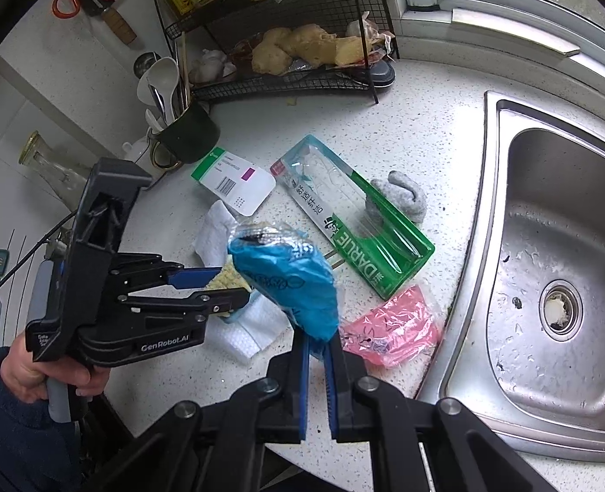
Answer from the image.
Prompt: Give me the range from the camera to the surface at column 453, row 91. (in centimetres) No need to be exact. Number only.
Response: 28

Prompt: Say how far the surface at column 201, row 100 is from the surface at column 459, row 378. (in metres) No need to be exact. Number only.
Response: 0.61

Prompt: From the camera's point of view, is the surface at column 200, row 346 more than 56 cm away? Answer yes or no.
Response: no

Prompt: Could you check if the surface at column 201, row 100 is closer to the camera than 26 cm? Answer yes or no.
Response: no

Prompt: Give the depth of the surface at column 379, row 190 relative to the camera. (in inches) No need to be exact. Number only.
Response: 9

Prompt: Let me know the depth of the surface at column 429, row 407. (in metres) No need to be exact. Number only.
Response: 0.06

